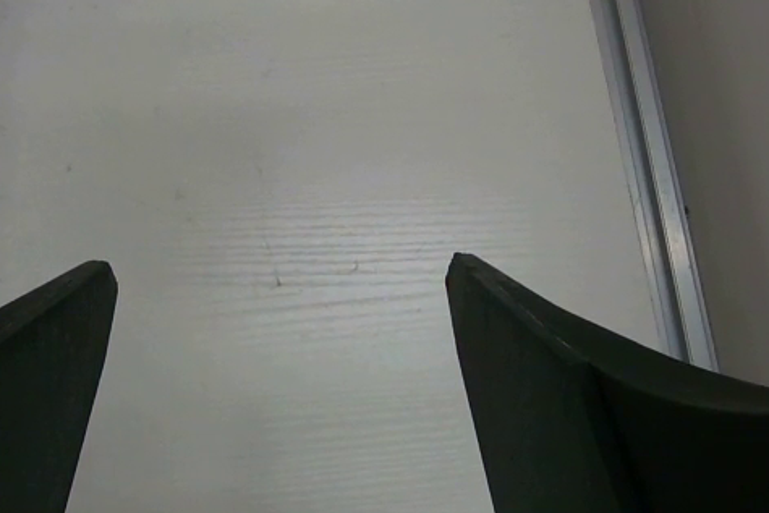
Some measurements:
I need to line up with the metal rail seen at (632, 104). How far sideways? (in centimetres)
18.8 cm right
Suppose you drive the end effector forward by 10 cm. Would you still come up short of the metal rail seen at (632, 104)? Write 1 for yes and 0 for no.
1
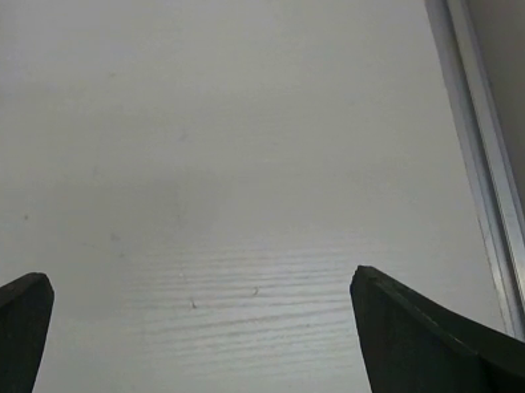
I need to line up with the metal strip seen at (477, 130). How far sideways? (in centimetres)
18.9 cm right
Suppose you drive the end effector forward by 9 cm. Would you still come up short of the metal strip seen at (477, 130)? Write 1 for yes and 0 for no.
1
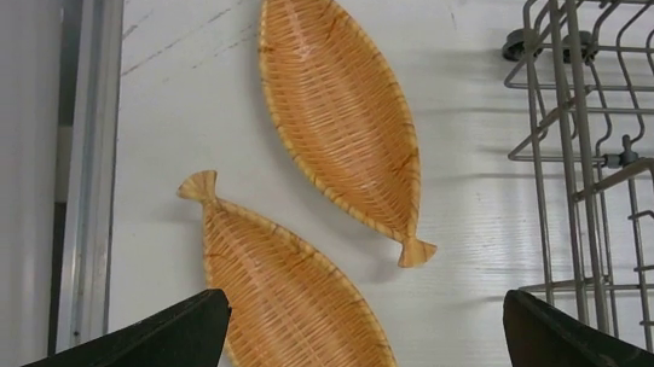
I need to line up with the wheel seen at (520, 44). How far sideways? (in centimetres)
12.4 cm right
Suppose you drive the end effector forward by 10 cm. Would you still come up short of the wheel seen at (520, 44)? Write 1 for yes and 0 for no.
1
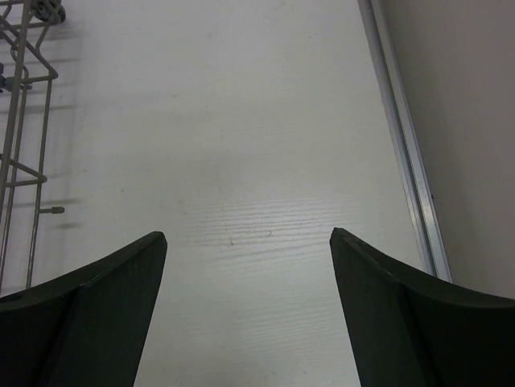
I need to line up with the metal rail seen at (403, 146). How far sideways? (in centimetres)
16.9 cm right
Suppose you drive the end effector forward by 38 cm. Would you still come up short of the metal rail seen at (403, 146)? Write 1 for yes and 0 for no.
0
